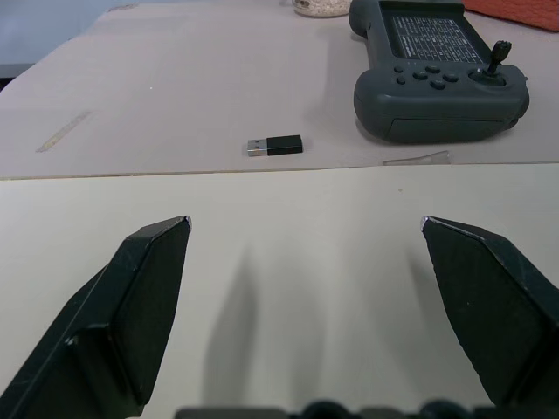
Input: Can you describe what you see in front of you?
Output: Between and beyond my two dark gripper fingers is a pale, mostly bare surface. Past its edge, a small black and silver USB stick lies on a light covering, with a dark grey handheld controller with a screen, buttons and a joystick to its right. At the far edge I can see part of a rounded container and something reddish-orange.
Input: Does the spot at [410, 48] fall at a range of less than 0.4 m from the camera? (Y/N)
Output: Y
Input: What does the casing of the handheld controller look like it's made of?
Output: It looks like dark grey plastic.
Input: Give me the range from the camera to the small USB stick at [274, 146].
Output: Approx. 0.210 m
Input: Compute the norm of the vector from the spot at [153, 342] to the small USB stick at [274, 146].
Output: Approx. 0.155 m
